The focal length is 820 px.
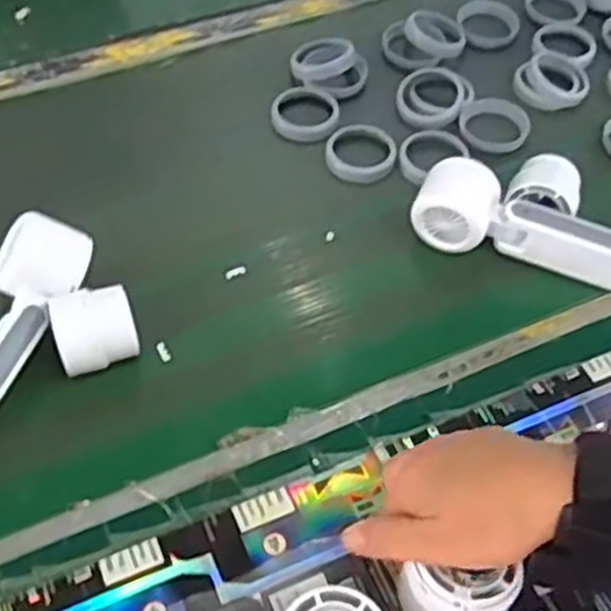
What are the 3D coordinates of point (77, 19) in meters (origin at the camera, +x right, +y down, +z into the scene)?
(-0.215, -0.270, 0.792)

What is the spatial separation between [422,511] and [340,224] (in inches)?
11.52

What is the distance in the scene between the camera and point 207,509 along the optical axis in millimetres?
486

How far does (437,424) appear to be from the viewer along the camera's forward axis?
20.75 inches

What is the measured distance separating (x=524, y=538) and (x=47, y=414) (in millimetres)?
318

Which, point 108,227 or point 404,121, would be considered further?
point 404,121

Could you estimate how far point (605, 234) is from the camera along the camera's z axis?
1.939 ft

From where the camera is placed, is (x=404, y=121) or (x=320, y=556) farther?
(x=404, y=121)

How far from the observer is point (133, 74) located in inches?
29.99

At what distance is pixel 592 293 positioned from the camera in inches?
24.08

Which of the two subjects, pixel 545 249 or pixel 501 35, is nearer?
pixel 545 249

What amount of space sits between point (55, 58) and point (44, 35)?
0.107 feet

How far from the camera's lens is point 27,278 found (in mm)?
554

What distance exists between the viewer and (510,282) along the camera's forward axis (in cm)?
62.6

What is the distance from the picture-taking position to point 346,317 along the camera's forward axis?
0.610 m

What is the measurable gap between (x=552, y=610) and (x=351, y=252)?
0.961 feet

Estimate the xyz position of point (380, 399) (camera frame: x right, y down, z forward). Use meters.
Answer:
(0.050, 0.062, 0.542)

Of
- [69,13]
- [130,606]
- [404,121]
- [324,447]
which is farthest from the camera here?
[69,13]

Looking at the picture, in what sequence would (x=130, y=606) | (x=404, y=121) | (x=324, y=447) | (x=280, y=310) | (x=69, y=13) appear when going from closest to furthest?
(x=130, y=606) < (x=324, y=447) < (x=280, y=310) < (x=404, y=121) < (x=69, y=13)

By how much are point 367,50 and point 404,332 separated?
1.002 feet

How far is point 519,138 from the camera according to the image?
2.371 feet

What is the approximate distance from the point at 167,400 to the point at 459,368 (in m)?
0.202

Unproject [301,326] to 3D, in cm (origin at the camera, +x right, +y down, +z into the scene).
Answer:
(-0.3, 1.6, 60.2)
